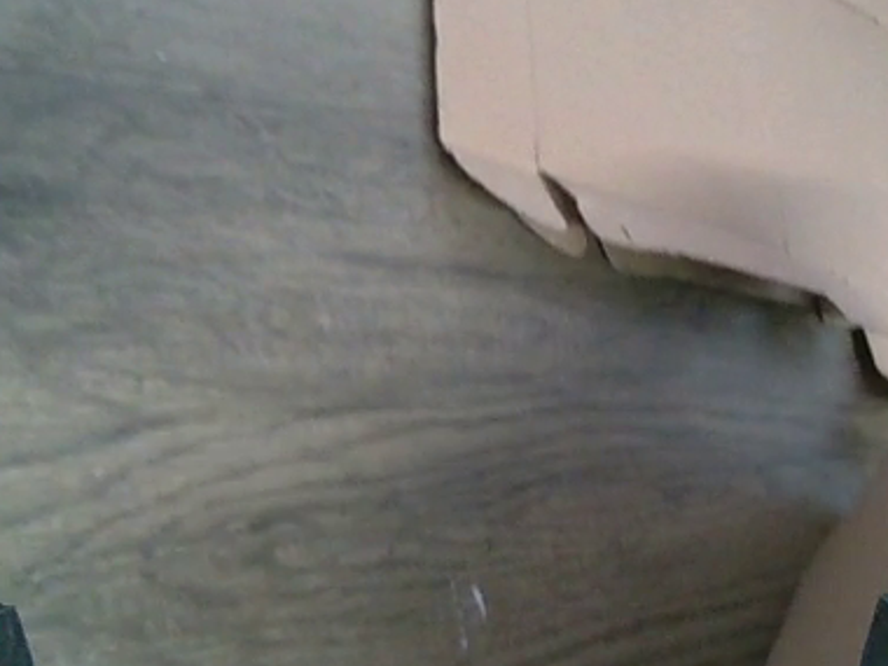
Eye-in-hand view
[request] How far forward is the wood grain at column 398, row 524, measured from the fingertips along where the gripper points? [mm]
[reply] 214
[request] Quick one: lateral offset from the jaws to the wood grain at column 398, row 524? [mm]
[reply] left 17
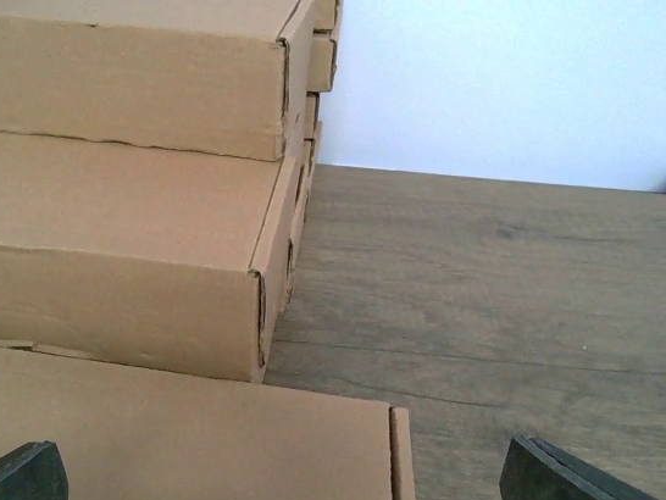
[request] How far forward is the brown creased cardboard paper box at column 206, row 481, measured from the fingertips along where the gripper points? [mm]
[reply] 39
[request] Quick one: lateral offset from the jaws to the wood grain at column 497, row 307? [mm]
[reply] right 139
